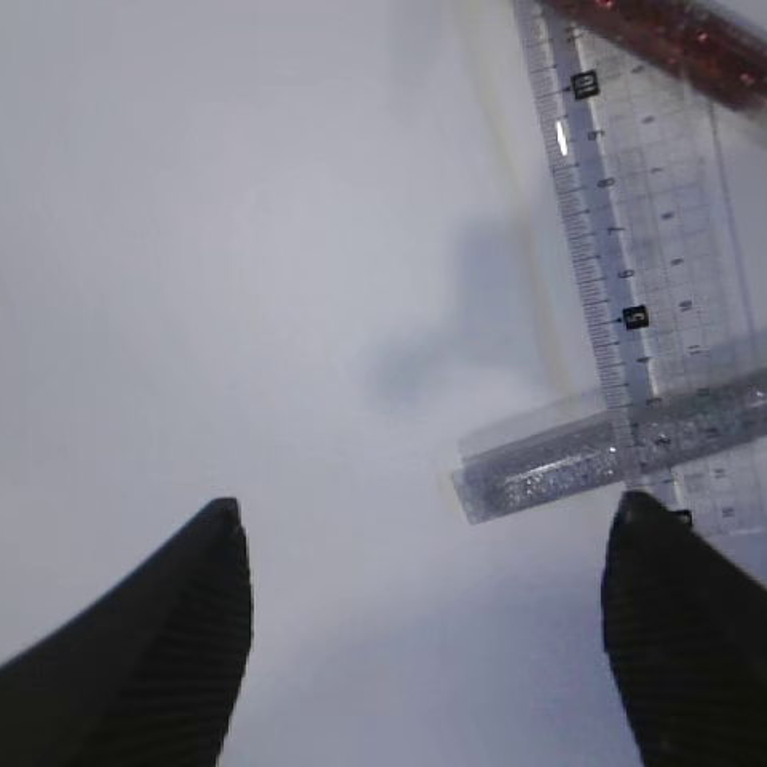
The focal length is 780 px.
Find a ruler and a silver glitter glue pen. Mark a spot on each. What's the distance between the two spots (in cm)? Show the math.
Ruler: at (631, 139), depth ≈ 16.2 cm
Silver glitter glue pen: at (553, 464), depth ≈ 18.8 cm
Gap in the image plane ≈ 7.1 cm
Depth gap = 18.8 − 16.2 = 2.6 cm
Total distance = √(gap in the image plane² + depth gap²) = √(7.1² + 2.6²) = 7.6 cm
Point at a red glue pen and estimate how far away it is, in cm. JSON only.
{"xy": [732, 64], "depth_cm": 15.7}
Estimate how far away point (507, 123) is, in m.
0.18
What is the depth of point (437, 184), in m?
0.18
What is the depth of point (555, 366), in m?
0.19
